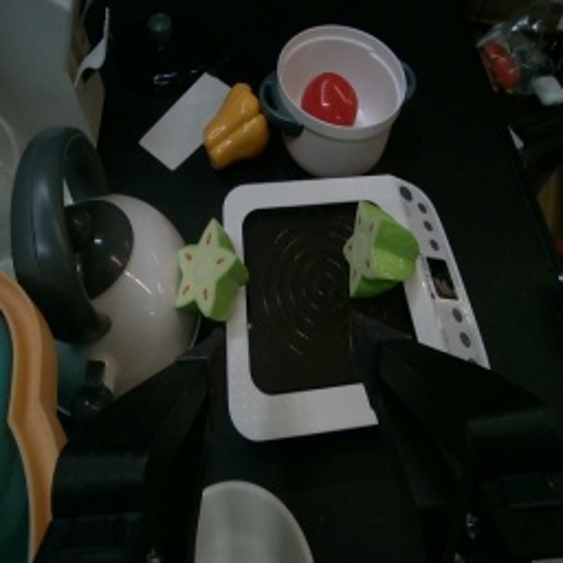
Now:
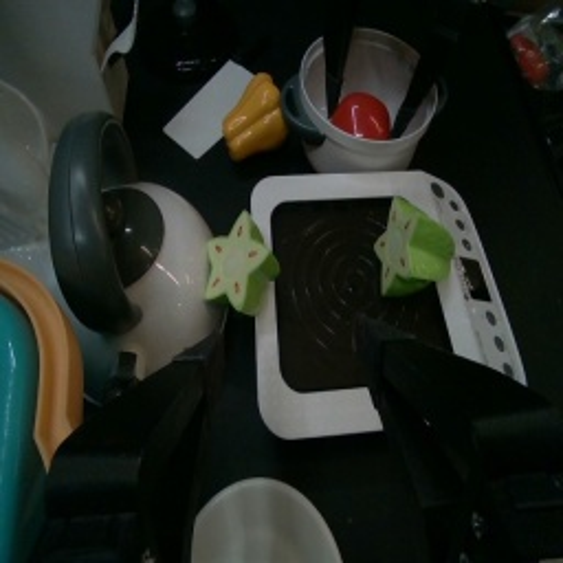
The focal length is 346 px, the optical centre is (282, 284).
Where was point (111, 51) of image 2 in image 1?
[83, 67]
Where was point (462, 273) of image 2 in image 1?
[429, 273]
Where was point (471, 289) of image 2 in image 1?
[438, 287]
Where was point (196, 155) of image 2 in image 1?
[172, 166]
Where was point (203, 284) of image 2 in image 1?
[174, 292]
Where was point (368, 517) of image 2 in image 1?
[340, 515]
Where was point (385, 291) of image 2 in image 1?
[353, 293]
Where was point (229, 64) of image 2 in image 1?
[205, 77]
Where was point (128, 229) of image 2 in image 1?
[98, 240]
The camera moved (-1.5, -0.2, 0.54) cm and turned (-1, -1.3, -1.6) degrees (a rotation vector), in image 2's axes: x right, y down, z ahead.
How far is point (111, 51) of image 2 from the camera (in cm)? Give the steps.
Match in image 1: (83, 67)
Lens distortion: small, but non-square pixels can throw off triangulation
Depth: about 28.0 cm
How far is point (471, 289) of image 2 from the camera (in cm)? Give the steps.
Match in image 1: (438, 287)
Lens distortion: small
With the camera's turn undone = (438, 287) rotated by (1, 1.3, 1.6) degrees = (447, 285)
Parallax in x = 447 - 471 = -24 px
Pixels from centre = 447 - 282 = 165 px
Depth = (focal length * move right - pixels from centre * move ahead) / parallax = (346 * (-1.5) - 165 * 0.54) / (-24) = (-519 - 89.1) / (-24) = -608.1 / (-24) = 25.3 cm
